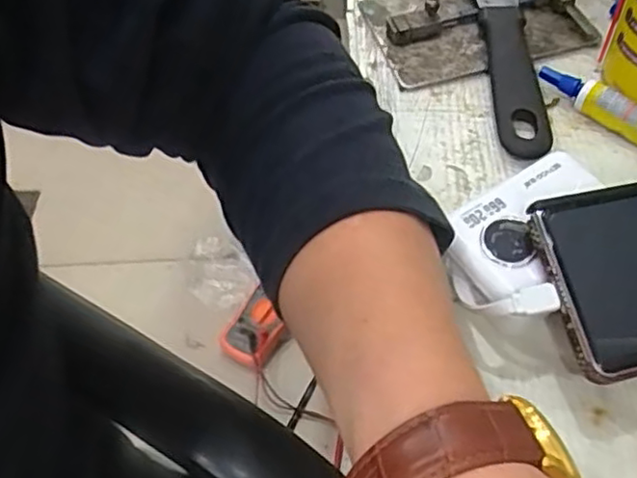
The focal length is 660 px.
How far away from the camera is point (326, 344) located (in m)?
0.218

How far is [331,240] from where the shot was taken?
0.767ft

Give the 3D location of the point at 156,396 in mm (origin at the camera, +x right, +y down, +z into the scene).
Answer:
(-89, 88, 394)

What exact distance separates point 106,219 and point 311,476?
0.992 meters

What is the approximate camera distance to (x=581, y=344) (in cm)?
24.5

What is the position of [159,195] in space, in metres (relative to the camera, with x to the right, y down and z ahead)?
(-0.300, -0.086, 1.314)

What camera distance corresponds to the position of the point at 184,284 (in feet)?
4.045

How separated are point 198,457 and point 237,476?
0.079ft

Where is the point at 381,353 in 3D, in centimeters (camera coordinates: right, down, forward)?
(1.9, 3.4, 20.1)

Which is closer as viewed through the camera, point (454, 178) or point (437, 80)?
point (454, 178)

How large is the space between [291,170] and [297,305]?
0.051 m

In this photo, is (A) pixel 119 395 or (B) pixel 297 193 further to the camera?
(A) pixel 119 395

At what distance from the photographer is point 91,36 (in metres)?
0.233

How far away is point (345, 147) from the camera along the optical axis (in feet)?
0.842

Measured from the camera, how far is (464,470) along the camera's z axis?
16.7cm

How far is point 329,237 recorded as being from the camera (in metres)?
0.235

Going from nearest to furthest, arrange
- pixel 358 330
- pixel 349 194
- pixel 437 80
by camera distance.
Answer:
pixel 358 330 < pixel 349 194 < pixel 437 80

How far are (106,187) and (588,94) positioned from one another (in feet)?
3.644

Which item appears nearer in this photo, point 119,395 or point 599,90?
point 599,90

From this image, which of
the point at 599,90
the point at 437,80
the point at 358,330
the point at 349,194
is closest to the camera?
the point at 358,330

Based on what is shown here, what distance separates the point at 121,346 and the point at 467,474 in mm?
289

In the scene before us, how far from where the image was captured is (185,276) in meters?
1.241

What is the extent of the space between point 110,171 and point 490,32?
1068 mm
